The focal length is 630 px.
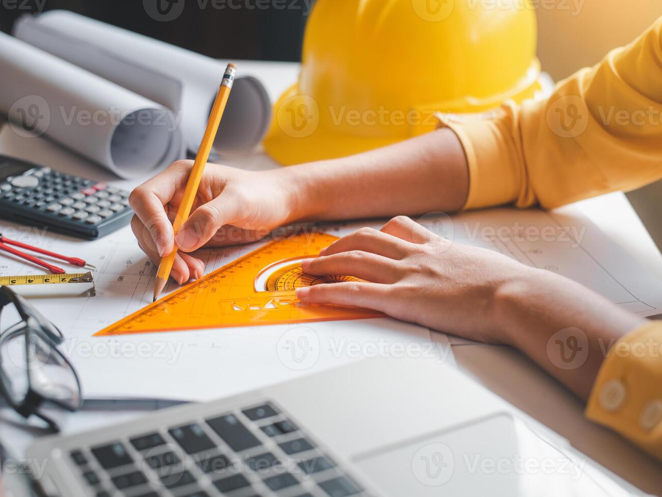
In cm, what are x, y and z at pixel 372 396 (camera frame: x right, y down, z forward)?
(3, 10, 41)

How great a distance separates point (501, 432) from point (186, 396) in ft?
0.71

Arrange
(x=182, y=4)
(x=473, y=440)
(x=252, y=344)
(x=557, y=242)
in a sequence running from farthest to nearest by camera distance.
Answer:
(x=182, y=4) → (x=557, y=242) → (x=252, y=344) → (x=473, y=440)

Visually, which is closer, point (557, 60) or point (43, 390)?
point (43, 390)

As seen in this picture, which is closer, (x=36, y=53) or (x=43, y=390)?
(x=43, y=390)

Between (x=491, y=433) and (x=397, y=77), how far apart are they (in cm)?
55

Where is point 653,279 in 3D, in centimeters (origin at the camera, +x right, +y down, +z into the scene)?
(32, 3, 62)

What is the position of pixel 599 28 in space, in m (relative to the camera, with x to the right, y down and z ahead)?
(0.52, -0.42, 1.20)

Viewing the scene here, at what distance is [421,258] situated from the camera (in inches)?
23.0

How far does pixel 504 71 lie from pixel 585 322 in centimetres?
50

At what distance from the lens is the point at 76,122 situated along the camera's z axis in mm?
810

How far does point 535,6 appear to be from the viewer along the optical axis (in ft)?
4.46

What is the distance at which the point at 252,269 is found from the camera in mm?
628

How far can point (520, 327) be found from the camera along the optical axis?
1.65ft

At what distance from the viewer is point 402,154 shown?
77cm

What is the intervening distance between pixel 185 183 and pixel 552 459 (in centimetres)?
43

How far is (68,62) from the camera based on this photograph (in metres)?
0.96

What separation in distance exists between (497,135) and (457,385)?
0.44 metres

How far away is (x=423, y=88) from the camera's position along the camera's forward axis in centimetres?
83

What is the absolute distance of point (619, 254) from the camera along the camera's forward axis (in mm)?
677

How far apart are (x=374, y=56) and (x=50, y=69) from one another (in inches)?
17.5

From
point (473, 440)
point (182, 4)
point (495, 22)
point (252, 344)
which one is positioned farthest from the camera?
point (182, 4)

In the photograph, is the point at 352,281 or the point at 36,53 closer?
the point at 352,281
